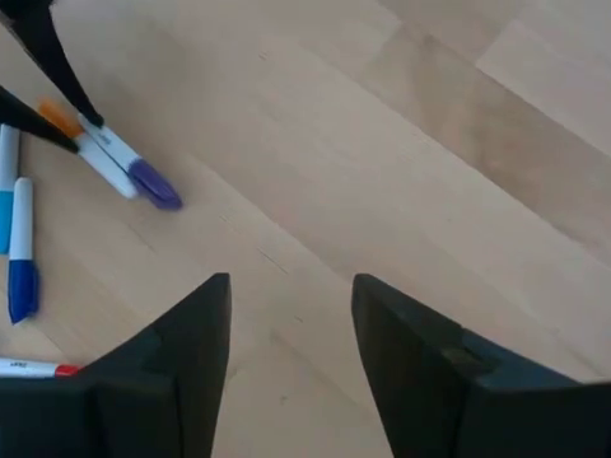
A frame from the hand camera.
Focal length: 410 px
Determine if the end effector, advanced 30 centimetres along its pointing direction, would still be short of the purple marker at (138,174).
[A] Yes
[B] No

B

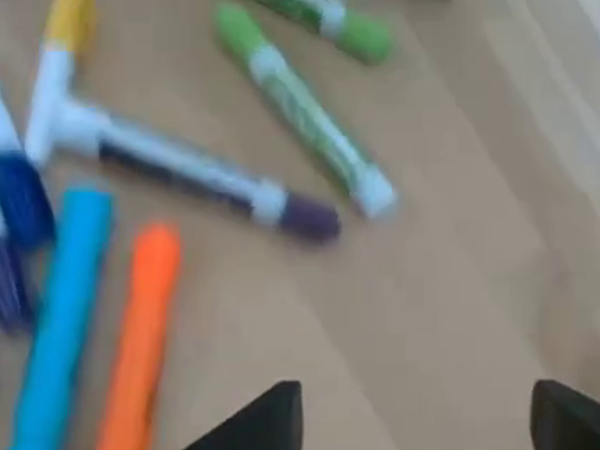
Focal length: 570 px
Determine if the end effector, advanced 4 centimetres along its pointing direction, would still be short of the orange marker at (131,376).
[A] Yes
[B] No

A

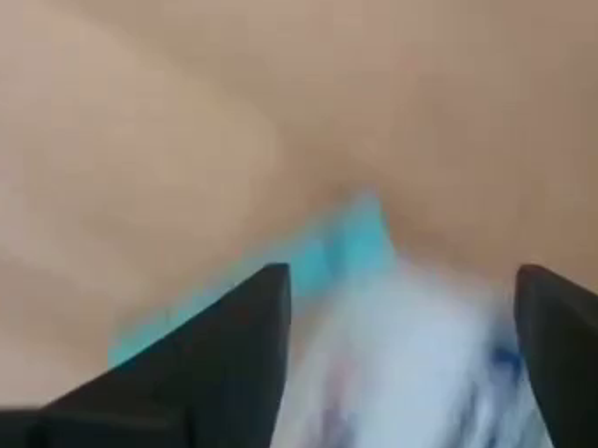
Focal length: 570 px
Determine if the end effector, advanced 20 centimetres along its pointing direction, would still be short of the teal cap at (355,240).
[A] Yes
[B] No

B

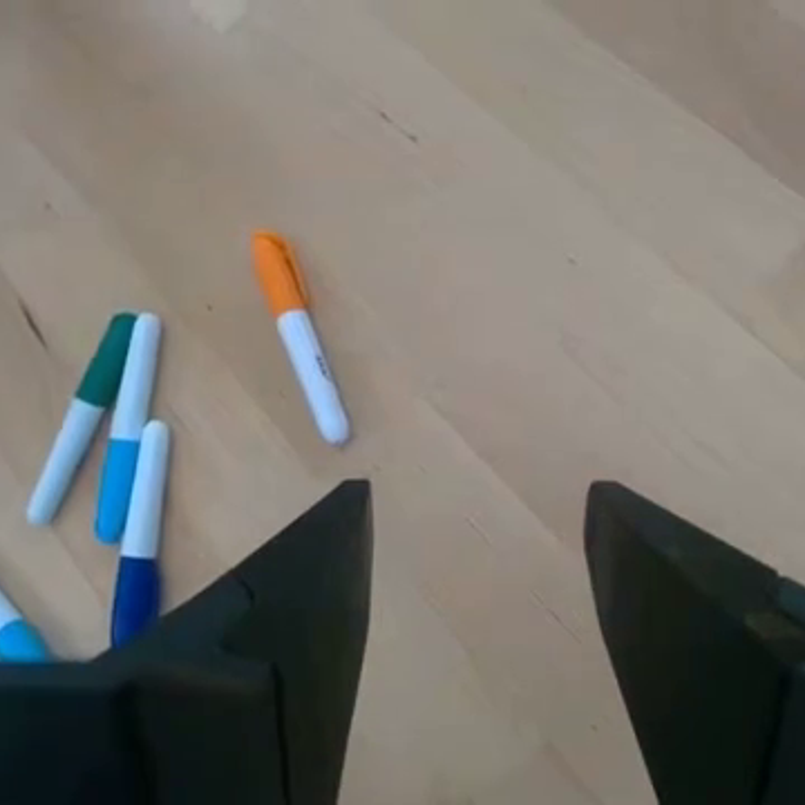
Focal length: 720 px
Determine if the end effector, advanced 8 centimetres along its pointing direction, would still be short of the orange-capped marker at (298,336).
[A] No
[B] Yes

B

